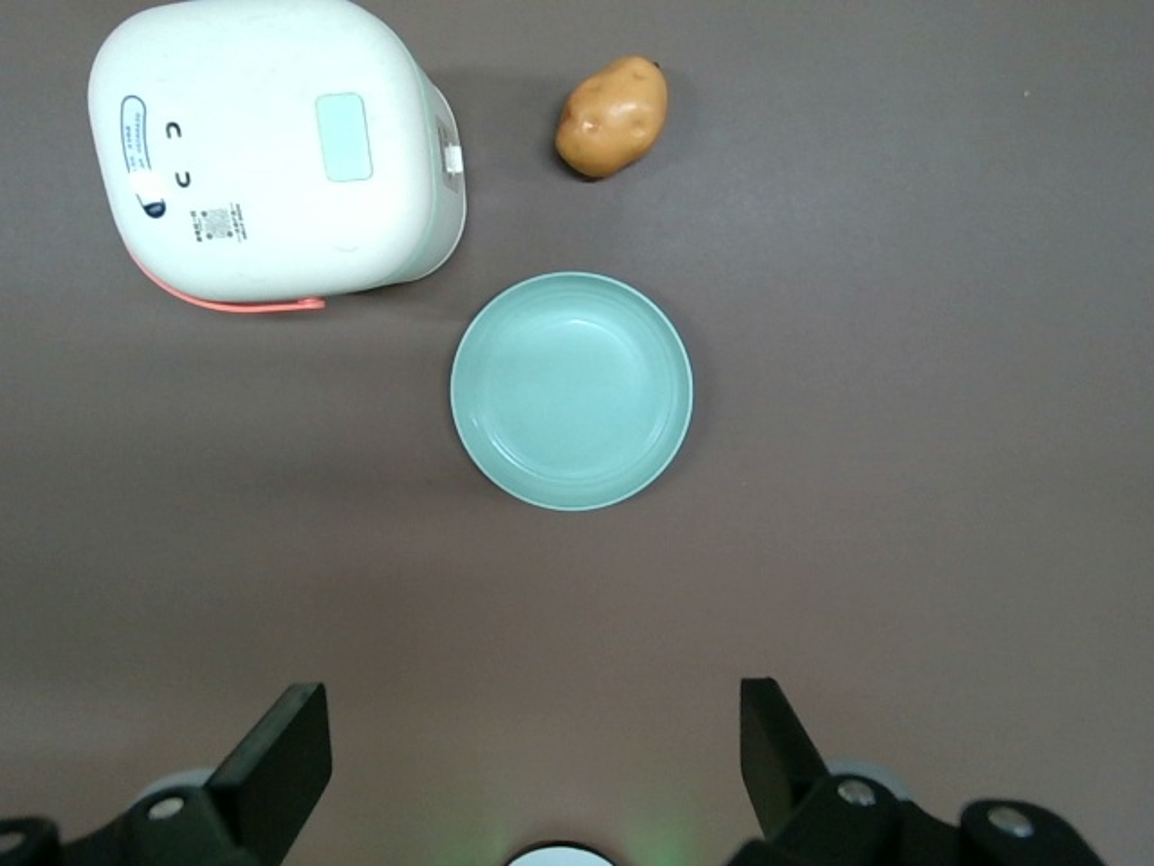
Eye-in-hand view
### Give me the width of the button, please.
Maybe 1.0 in.

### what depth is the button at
It's roughly 14.7 in from the lens.

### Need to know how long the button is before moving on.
I'd guess 1.7 in.

